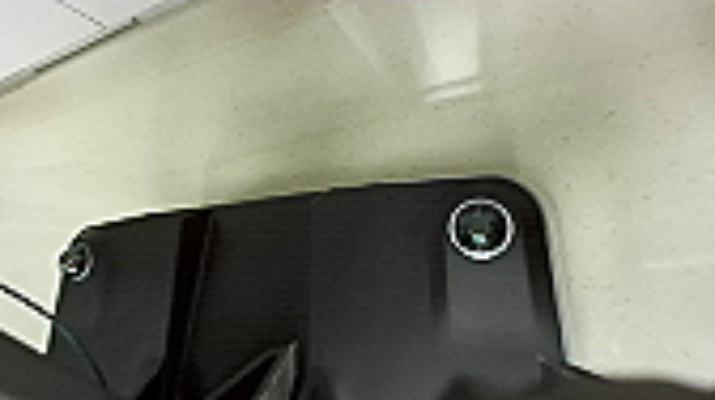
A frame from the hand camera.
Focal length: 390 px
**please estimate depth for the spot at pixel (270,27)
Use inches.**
Around 33.3in.

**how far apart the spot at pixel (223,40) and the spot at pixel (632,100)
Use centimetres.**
Approximately 82.0cm.

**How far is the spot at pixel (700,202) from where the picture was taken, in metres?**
The spot at pixel (700,202) sits about 0.519m away.

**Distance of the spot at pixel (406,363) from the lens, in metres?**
Approximately 0.346m.

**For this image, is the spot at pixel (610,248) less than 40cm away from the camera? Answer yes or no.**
no

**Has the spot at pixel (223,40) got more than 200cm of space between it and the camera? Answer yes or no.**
no

